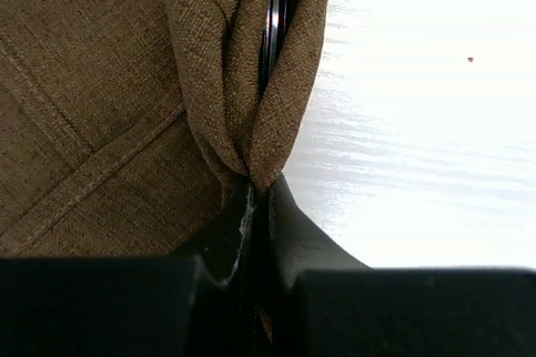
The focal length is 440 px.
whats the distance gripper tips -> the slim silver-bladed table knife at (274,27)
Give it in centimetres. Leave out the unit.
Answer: 5.2
